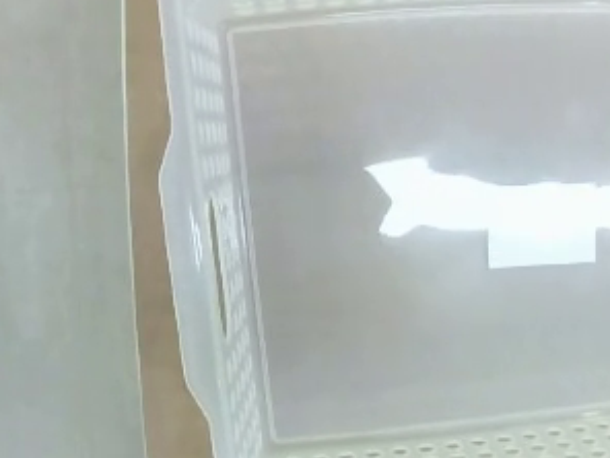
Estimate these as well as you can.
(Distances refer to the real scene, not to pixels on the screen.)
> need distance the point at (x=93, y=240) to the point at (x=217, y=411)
Around 96.8 centimetres.
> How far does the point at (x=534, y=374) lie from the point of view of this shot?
Around 32.7 centimetres.
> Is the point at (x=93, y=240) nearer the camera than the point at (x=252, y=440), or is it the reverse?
The point at (x=252, y=440).
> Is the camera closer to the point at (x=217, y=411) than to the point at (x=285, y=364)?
Yes.
